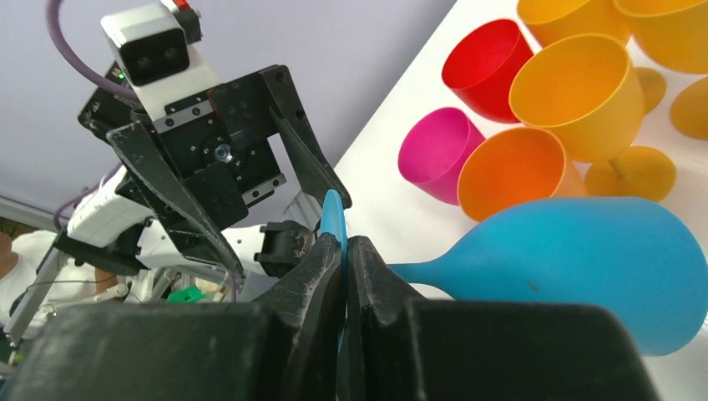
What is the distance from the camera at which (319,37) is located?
2.365 ft

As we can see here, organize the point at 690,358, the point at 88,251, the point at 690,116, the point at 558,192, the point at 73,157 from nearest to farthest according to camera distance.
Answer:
the point at 558,192 < the point at 690,358 < the point at 690,116 < the point at 88,251 < the point at 73,157

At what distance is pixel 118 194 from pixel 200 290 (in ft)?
2.197

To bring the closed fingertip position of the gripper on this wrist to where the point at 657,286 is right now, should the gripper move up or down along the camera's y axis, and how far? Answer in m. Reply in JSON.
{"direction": "down", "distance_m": 0.019}

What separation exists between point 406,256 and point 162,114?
0.383 m

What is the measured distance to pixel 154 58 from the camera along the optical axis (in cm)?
23.5

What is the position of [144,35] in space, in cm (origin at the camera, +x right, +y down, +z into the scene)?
(-12.6, -10.0, 21.8)

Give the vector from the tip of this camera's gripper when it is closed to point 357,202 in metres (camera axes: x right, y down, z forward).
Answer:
(0.015, -0.011, 0.534)

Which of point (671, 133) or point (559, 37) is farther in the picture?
point (671, 133)

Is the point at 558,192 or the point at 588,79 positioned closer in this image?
the point at 558,192

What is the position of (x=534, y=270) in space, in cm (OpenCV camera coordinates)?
(8.0, 3.1, 15.6)

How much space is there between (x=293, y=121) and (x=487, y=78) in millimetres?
183

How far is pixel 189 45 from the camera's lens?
24.4 centimetres

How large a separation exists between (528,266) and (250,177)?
221 mm

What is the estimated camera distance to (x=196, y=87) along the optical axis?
261 mm

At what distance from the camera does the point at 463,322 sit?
1.30 inches

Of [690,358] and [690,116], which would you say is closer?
[690,358]

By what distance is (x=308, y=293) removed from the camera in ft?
0.279

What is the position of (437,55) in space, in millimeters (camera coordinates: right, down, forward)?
(168, -278, 696)

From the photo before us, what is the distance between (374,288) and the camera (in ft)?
0.292

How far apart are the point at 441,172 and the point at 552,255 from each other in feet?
0.812

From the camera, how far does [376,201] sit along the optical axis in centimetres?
64.2

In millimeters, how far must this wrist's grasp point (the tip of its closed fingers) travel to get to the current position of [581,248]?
104

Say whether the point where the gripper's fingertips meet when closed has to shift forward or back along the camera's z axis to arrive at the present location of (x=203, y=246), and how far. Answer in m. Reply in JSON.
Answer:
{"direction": "forward", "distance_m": 0.107}

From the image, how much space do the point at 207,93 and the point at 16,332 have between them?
0.866m

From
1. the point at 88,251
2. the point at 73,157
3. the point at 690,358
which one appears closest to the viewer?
the point at 690,358

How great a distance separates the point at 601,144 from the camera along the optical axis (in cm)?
26.6
